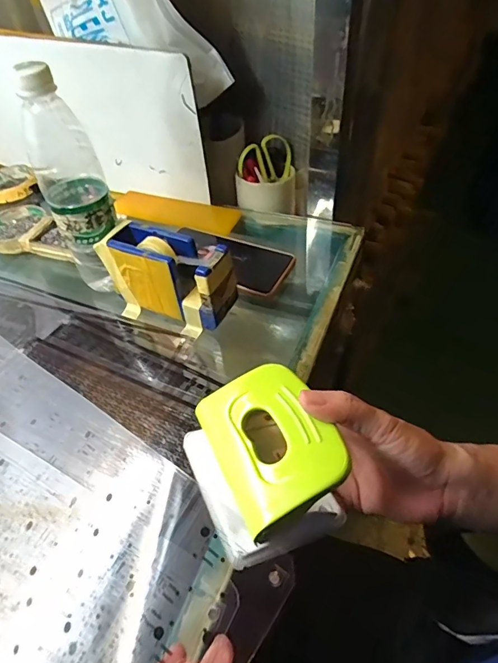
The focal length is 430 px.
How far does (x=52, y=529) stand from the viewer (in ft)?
0.935

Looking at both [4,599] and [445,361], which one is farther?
[445,361]

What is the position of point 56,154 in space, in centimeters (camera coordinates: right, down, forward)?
(-19.3, -17.7, 42.6)

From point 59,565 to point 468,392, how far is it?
1182mm

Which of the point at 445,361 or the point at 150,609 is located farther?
the point at 445,361

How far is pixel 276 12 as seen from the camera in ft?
1.660

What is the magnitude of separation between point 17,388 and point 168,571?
25.4 cm

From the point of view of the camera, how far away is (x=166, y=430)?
36.3 centimetres

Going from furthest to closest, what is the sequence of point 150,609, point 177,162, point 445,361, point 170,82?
1. point 445,361
2. point 177,162
3. point 170,82
4. point 150,609

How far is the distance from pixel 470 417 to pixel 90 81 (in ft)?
3.896

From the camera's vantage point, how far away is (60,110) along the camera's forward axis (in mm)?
395

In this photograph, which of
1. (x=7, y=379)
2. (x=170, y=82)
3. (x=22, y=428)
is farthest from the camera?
(x=170, y=82)

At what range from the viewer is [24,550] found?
0.938ft

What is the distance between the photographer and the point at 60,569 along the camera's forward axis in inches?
10.39

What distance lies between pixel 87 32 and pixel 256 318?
43.0cm

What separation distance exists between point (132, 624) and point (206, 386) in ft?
0.652

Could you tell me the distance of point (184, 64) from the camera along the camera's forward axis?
1.527 ft

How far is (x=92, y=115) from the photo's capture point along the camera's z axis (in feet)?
1.899

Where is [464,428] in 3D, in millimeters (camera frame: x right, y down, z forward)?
(604, 272, 1191)

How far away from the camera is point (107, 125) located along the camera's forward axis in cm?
58.3

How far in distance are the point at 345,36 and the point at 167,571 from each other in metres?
0.474

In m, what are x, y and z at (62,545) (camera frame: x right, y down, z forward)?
(-0.119, 0.137, 0.272)

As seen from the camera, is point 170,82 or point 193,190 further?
point 193,190
